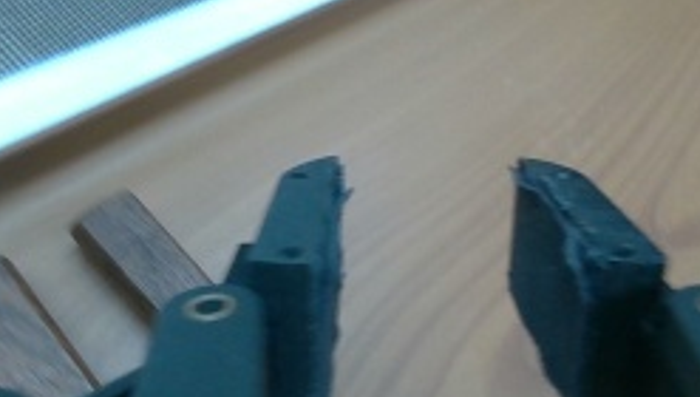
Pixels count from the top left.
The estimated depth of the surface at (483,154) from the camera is 194 millimetres.
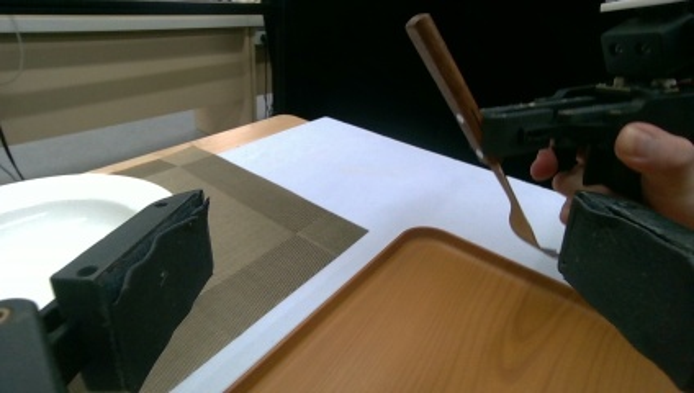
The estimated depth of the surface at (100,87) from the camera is 1339 millimetres.
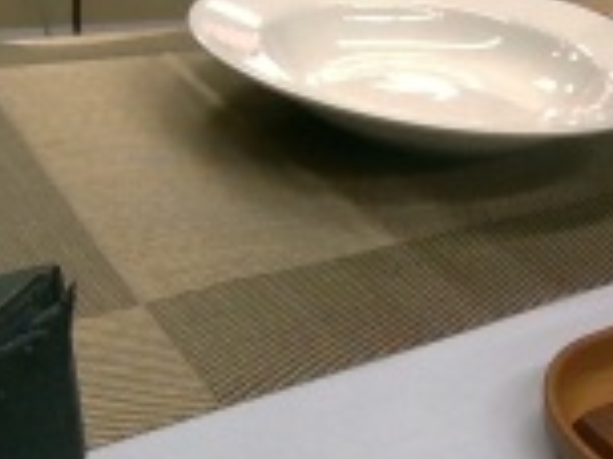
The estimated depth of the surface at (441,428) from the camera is 217 millimetres.
